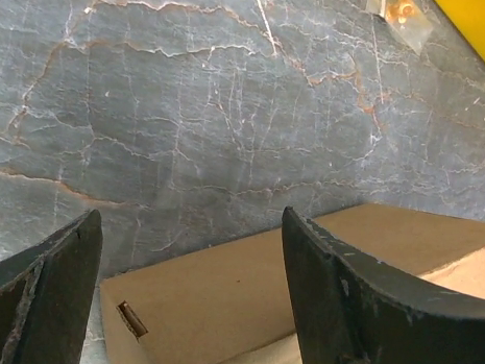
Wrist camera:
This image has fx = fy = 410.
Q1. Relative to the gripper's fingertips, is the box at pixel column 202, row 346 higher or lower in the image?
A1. Lower

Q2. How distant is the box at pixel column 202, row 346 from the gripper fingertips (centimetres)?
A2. About 4.3 cm

